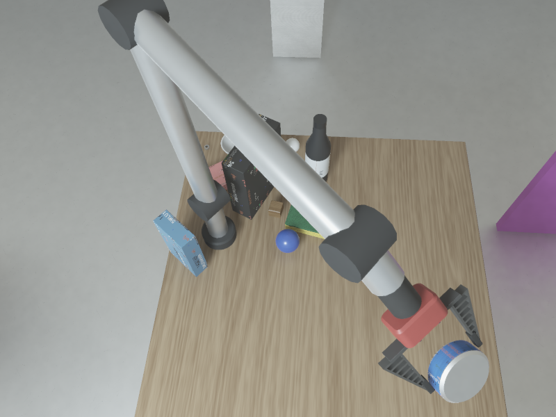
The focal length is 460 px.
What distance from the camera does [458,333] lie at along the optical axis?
39.17 inches

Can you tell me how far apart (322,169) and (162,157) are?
1477mm

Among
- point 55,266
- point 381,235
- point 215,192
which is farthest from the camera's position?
point 55,266

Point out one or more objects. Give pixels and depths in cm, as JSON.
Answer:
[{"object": "can", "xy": [458, 371], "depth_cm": 63.3}, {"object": "box", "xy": [181, 242], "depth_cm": 94.1}, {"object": "bottle", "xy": [318, 147], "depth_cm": 105.6}, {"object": "ball", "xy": [287, 240], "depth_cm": 105.7}]

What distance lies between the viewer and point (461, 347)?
643mm

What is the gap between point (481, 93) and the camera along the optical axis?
255.0cm

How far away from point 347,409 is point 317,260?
328mm

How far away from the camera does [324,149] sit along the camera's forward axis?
1.063 meters

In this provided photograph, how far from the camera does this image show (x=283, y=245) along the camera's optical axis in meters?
1.060

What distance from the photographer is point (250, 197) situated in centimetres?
106.8

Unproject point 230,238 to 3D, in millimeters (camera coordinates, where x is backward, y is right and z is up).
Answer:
(-1089, -113, -70)

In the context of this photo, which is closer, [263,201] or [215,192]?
[215,192]

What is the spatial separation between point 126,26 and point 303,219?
0.642 meters

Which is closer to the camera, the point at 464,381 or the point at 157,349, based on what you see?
the point at 464,381

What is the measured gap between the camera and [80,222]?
7.309 ft

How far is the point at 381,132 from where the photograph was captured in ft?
8.002

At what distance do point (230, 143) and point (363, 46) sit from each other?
5.953 feet

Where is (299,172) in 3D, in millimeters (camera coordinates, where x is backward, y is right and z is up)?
(-534, 25, 42)
